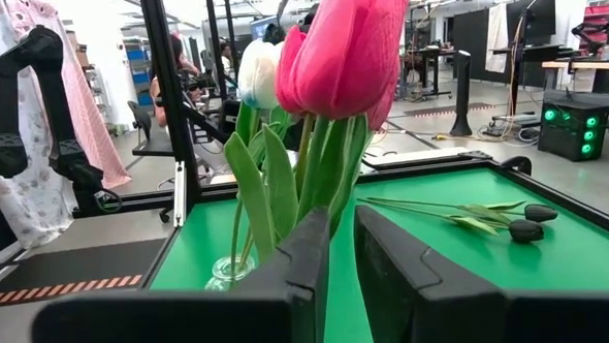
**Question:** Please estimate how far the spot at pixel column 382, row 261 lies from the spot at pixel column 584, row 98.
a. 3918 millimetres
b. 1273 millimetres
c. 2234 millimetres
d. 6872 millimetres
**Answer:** a

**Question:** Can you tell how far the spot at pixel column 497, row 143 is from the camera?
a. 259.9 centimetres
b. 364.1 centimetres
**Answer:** b

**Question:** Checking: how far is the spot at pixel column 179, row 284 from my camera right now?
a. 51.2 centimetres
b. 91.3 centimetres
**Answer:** a

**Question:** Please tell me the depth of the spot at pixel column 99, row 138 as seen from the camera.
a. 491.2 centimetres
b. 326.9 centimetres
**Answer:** b

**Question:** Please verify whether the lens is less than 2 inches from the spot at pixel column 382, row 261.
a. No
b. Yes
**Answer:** a

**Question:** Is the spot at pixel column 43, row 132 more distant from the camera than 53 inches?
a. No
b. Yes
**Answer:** b

